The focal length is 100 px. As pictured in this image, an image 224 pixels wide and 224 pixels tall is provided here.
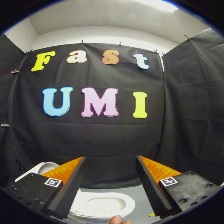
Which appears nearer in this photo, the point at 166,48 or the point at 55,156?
the point at 55,156

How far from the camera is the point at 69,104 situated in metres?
0.864

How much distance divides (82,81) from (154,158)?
1.298 meters

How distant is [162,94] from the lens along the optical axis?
1.082 metres

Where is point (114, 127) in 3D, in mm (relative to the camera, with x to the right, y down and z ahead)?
(21, 161, 921)

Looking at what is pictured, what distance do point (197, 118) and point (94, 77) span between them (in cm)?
107.2

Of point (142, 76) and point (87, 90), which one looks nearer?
point (87, 90)

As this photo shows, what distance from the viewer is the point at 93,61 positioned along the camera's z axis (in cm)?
97.8

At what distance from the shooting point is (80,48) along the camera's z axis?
976mm

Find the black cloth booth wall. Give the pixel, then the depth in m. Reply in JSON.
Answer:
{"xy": [104, 140], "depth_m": 0.887}

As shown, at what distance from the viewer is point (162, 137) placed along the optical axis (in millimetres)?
1035

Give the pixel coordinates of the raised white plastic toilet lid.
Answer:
[75,203]

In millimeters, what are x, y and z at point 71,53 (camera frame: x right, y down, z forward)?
(-480, -804, 938)

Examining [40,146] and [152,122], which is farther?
[152,122]

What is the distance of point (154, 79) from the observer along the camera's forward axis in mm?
1091

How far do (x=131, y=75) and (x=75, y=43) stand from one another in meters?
0.911

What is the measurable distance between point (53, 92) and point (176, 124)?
1.285 meters

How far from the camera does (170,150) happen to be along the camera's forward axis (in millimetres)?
903

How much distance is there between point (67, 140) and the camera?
82.4 cm
